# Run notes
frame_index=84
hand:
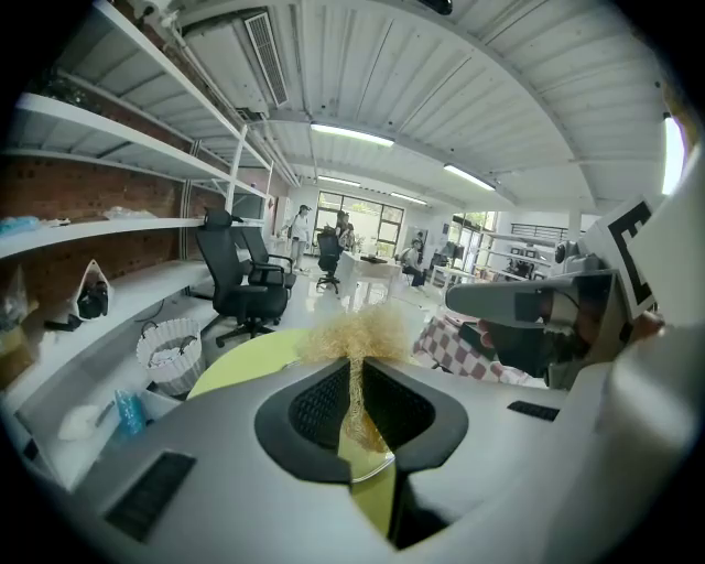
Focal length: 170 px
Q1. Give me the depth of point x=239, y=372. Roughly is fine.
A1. about 0.3 meters

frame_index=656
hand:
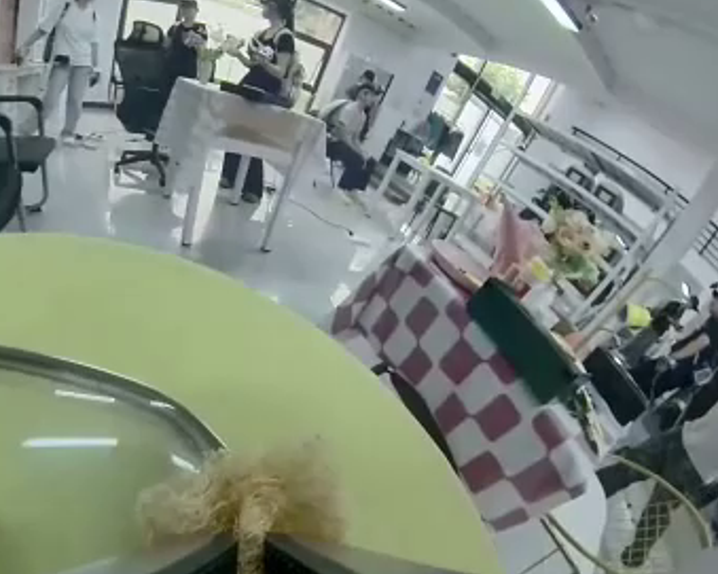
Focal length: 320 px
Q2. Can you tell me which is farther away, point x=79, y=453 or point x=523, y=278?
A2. point x=523, y=278

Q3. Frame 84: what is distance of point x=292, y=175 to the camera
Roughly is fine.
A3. about 4.2 meters

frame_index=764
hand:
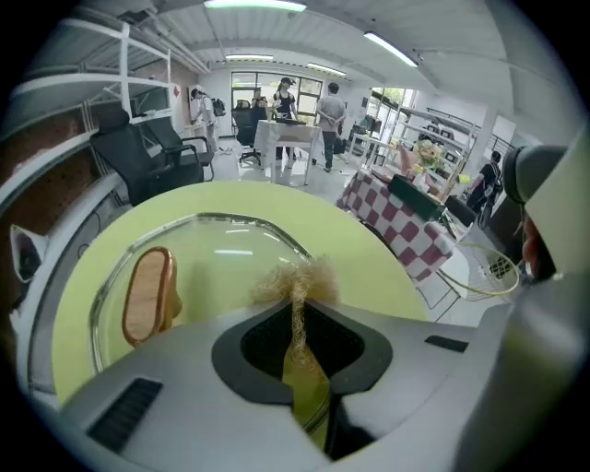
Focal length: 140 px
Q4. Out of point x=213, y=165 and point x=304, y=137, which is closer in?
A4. point x=304, y=137

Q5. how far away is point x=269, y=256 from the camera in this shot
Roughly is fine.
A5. about 0.2 meters

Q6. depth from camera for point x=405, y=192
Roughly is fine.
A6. about 0.5 meters

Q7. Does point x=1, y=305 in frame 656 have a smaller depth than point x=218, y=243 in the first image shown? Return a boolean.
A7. true

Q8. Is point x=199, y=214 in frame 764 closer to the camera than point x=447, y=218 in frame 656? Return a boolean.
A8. true

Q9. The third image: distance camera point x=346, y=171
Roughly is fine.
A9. about 2.7 meters

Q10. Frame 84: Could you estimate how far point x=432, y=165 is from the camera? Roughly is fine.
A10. about 3.0 meters

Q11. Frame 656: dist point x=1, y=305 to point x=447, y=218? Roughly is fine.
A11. about 4.6 meters

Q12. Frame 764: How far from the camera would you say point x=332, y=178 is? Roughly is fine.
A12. about 2.3 meters

